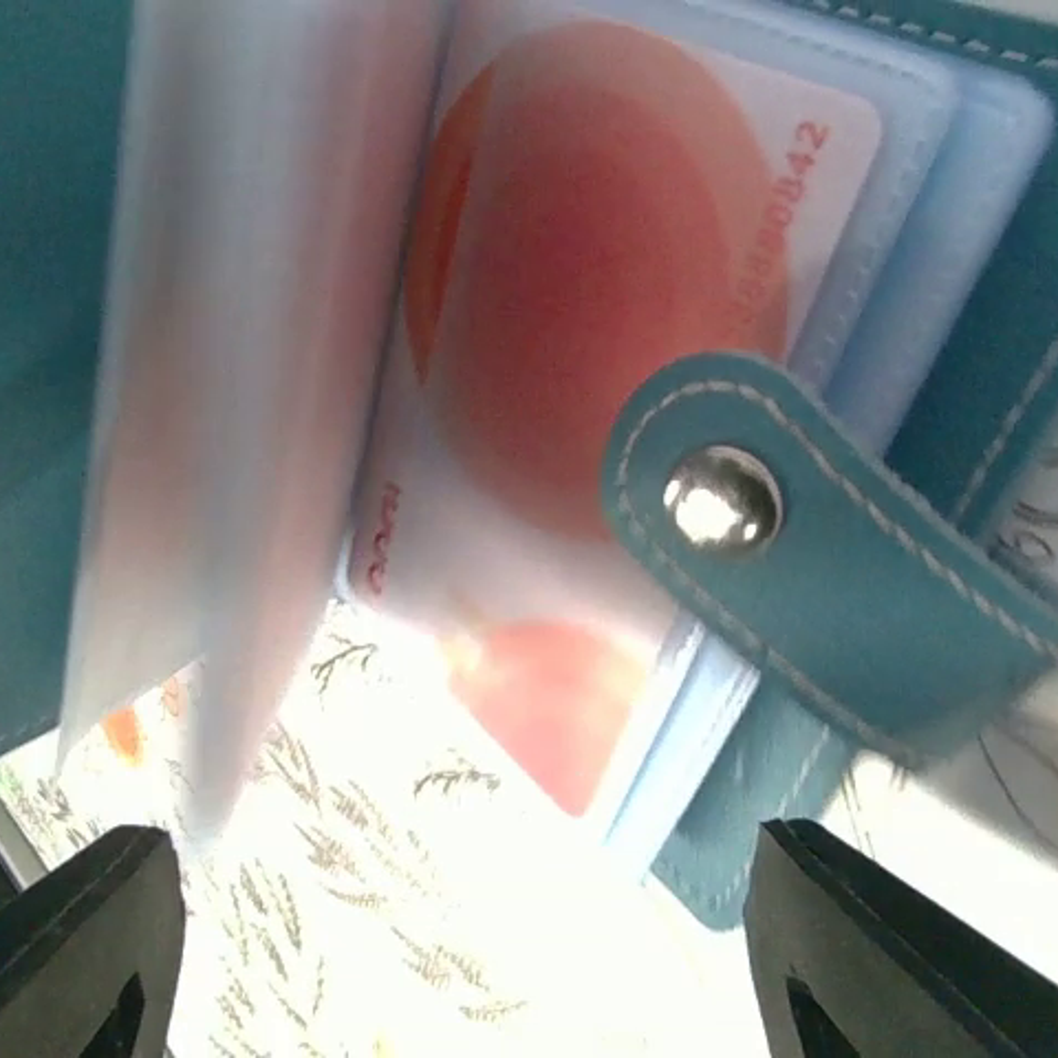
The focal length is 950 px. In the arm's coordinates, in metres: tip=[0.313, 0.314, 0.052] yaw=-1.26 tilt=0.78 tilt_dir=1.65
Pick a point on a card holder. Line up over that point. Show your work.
Card holder: pixel (895, 629)
Going straight down, the gripper lands at: (628, 777)
Offset right in the picture ≈ 0.030 m
Offset up in the picture ≈ 0.029 m
Picture right, in the arm's axes = (cos(yaw), sin(yaw)) = (cos(-1.26), sin(-1.26)) = (0.306, -0.952)
Picture up, in the arm's axes = (-sin(yaw), cos(yaw)) = (0.952, 0.306)
Move = offset right × picture right + offset up × picture up = 0.030 × (0.306, -0.952) + 0.029 × (0.952, 0.306) = (0.037, -0.020) m
Goal = tip + move = (0.313, 0.314) + (0.037, -0.020) = (0.350, 0.294) m
Distance to move = √(0.037² + (-0.020)²) = 0.042 m
Lined up before the move (within 0.02 m)? 0.042 ≥ 0.02, so no
